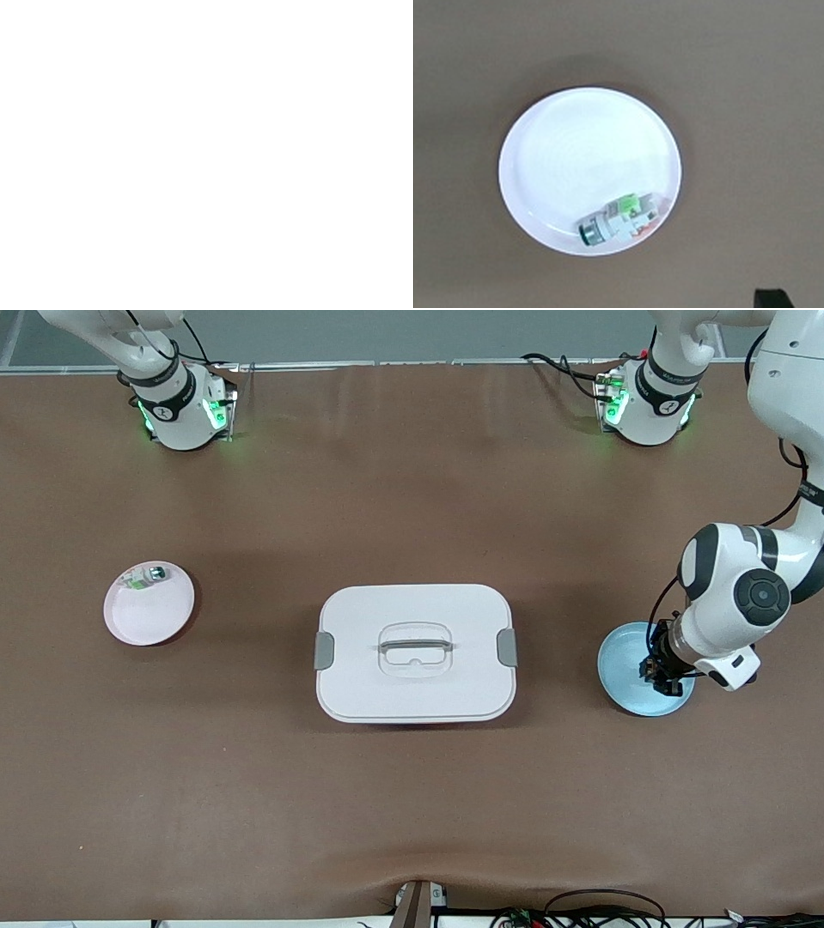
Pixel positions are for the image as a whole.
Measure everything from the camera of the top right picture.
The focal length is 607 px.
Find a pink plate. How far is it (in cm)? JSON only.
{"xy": [567, 158], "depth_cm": 62.2}
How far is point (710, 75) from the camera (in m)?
0.608
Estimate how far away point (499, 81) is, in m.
0.605
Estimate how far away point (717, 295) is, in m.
0.674
